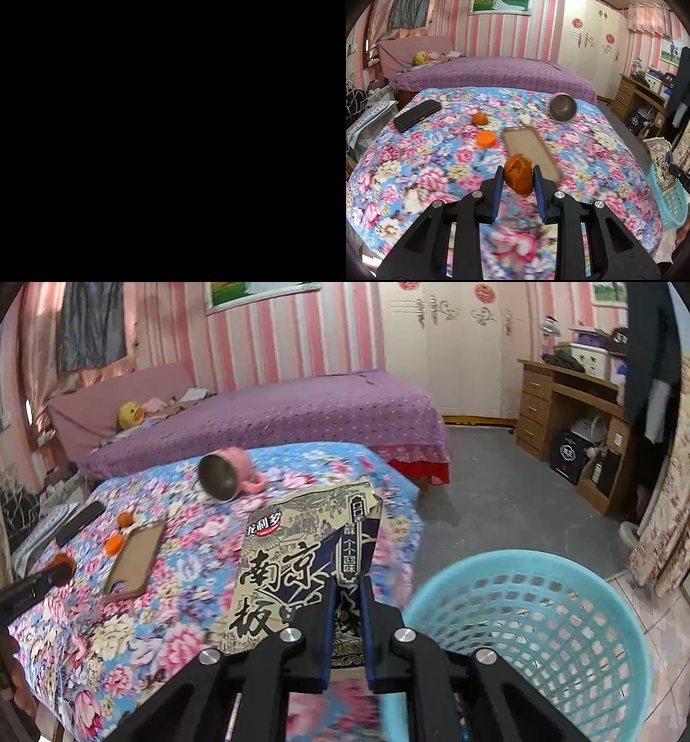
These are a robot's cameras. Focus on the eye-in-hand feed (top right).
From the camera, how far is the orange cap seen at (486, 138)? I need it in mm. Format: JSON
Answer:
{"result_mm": 246}
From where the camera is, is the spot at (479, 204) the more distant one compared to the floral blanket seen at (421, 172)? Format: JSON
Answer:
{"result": false}
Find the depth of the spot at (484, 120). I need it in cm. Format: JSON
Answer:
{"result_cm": 29.5}
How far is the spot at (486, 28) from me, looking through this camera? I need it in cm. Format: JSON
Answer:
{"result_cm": 205.2}
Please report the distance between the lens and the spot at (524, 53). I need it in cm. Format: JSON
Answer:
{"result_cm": 242.5}
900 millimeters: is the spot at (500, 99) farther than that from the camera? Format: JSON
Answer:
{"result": false}
